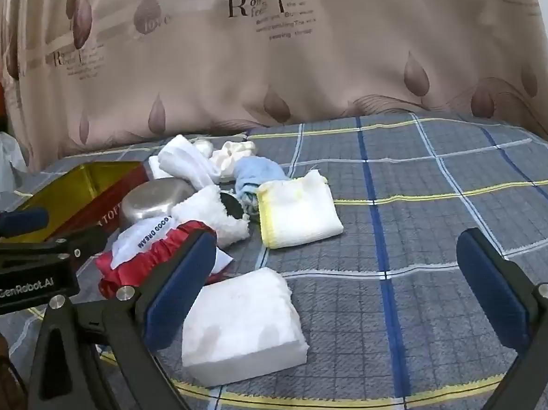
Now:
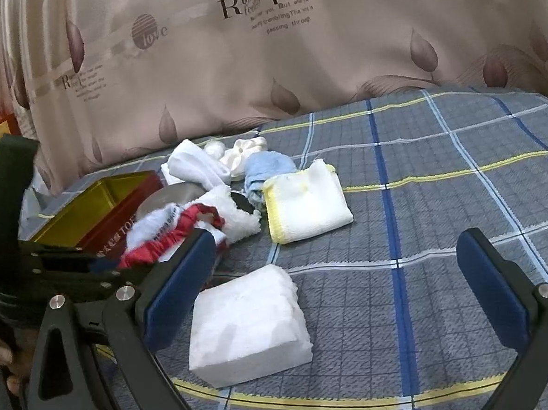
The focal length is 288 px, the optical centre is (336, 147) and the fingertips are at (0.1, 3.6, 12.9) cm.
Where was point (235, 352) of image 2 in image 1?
[232, 351]
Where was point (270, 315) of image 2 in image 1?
[269, 316]
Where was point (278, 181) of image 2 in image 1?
[274, 187]
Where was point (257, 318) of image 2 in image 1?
[255, 318]
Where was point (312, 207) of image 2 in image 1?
[305, 214]
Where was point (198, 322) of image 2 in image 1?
[192, 320]
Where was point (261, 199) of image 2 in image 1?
[253, 202]
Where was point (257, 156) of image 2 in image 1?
[249, 159]
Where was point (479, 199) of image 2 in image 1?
[463, 221]
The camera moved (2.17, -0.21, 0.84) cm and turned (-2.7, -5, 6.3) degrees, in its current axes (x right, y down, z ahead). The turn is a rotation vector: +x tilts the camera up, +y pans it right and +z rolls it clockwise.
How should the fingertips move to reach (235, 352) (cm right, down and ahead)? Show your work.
Match in image 1: (232, 351)
Lens distortion: too large to triangulate
Estimated depth ≈ 11.7 cm
Right of the camera ≈ -5.4 cm
Down from the camera ≈ 10.9 cm
From the fingertips = (right, down, depth) - fingertips = (-5.4, 10.9, 11.7) - (0.1, 3.6, 12.9) = (-5.5, 7.3, -1.2) cm
Between the fingers? no
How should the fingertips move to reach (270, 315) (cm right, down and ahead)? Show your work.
Match in image 1: (269, 316)
Lens distortion: noticeable, but triangulation still works here
Without the rotation = (269, 316) rotated by (2.7, 5, -6.3) degrees = (314, 301)
Shift in x = 314 - 270 = 44 px
Pixels from centre = 314 - 336 = -22 px
Depth = (focal length * move right - pixels from centre * move ahead) / shift = (288 * 2.17 - (-22) * 0.84) / 44 = (624.96 - (-18.48)) / 44 = 643.44 / 44 = 14.6 cm
Right of the camera ≈ -3.9 cm
Down from the camera ≈ 10.0 cm
From the fingertips = (right, down, depth) - fingertips = (-3.9, 10.0, 14.6) - (0.1, 3.6, 12.9) = (-4.0, 6.4, 1.7) cm
Between the fingers? no
